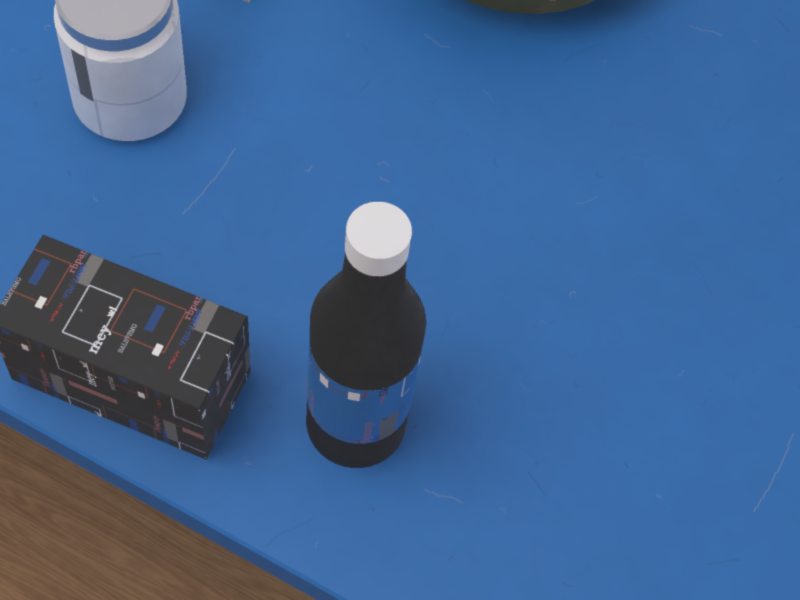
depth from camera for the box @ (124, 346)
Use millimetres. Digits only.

799

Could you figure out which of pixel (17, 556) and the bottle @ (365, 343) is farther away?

pixel (17, 556)

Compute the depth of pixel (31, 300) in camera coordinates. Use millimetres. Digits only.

807

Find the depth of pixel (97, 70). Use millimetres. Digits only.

876

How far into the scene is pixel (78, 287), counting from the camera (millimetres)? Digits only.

813

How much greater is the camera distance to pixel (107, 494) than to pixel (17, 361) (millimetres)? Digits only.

825

